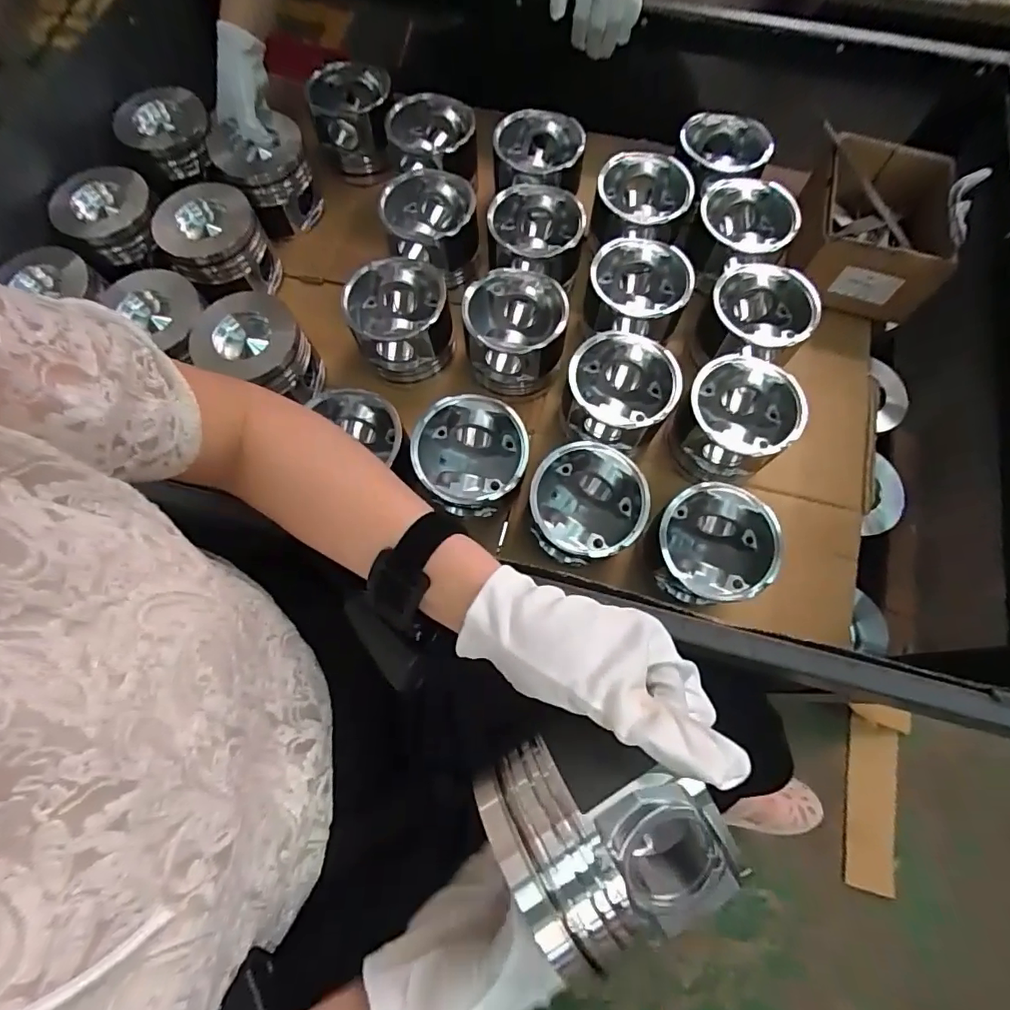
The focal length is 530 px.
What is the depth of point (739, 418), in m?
0.527
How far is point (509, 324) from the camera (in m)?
0.559
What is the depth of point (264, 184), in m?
0.662
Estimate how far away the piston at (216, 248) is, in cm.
66.4
